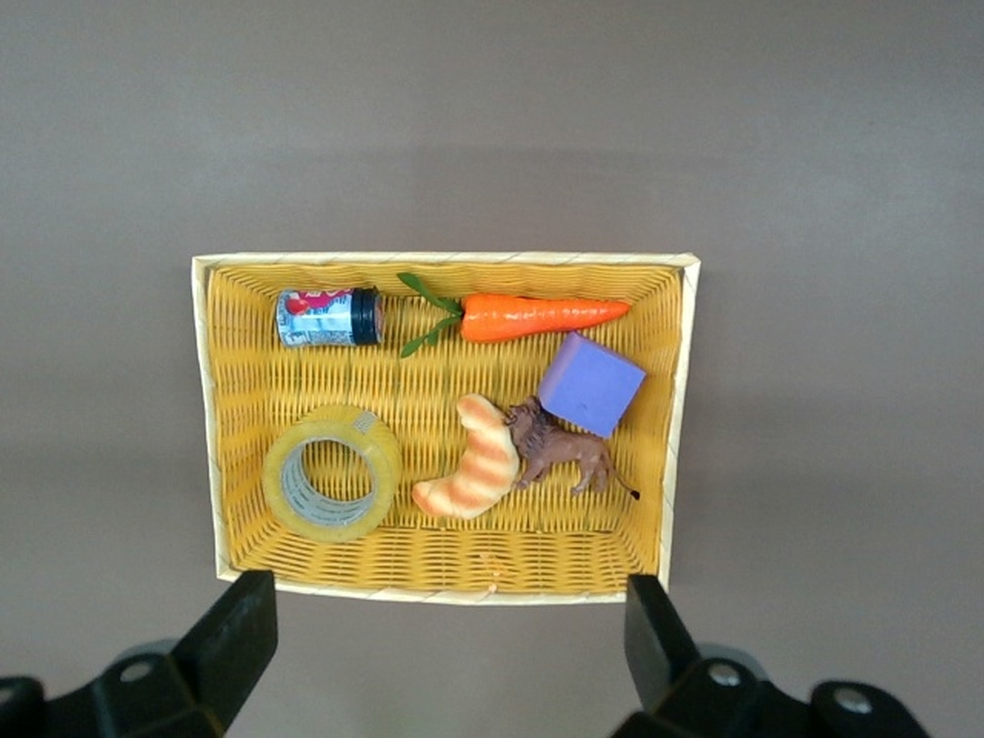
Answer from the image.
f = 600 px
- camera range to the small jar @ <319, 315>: 47cm
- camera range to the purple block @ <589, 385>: 47cm
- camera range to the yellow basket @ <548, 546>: 54cm
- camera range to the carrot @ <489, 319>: 49cm
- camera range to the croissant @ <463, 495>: 52cm
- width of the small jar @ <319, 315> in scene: 4cm
